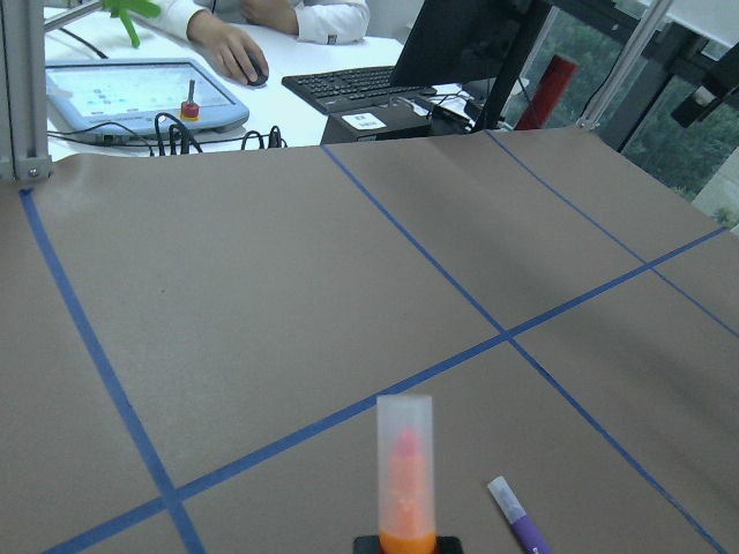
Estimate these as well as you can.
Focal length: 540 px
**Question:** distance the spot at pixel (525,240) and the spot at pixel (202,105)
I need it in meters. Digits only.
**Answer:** 0.592

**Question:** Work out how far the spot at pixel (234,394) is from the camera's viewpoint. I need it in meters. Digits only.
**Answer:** 0.443

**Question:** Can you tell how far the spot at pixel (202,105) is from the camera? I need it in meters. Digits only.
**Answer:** 0.930

